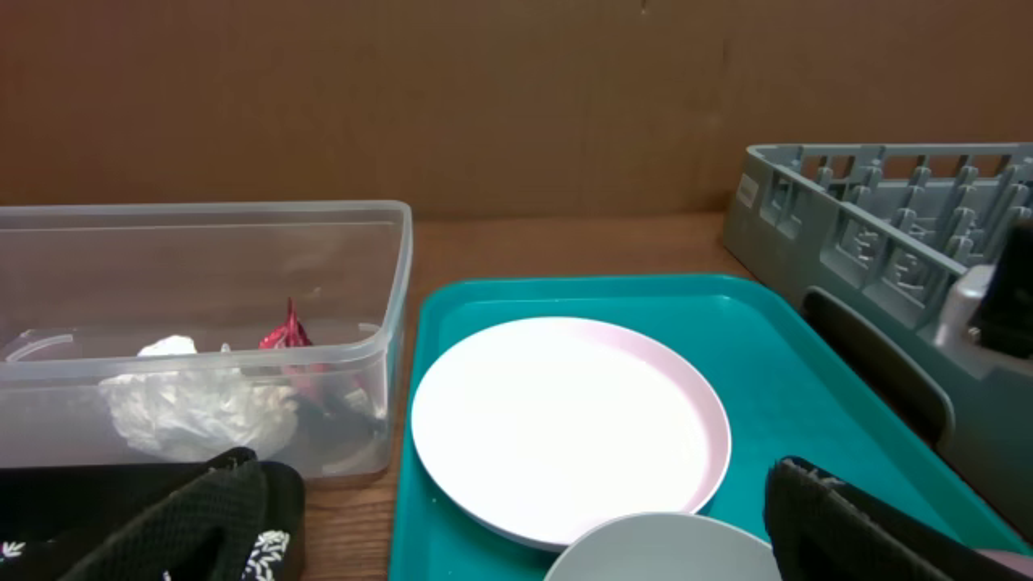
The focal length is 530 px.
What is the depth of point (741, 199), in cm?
53.4
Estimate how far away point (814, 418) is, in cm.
33.9
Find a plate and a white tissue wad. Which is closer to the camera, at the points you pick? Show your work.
Plate: pixel (572, 433), depth ≈ 31.7 cm
White tissue wad: pixel (188, 413), depth ≈ 24.4 cm
Compare the depths: 24.4 < 31.7
Closer to the camera: white tissue wad
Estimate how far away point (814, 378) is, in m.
0.373
